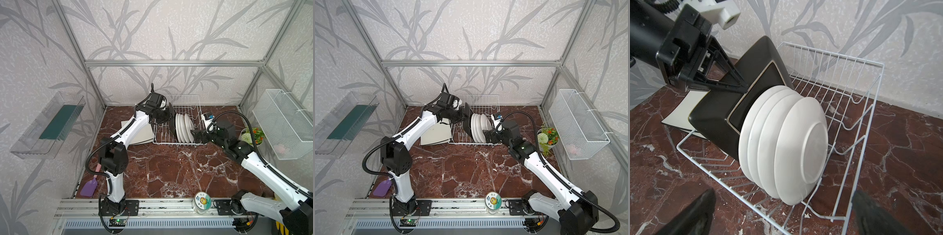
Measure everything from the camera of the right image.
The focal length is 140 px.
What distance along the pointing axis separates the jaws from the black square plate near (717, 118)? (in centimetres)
11.0 cm
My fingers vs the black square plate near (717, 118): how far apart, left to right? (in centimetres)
Left 8.6 cm
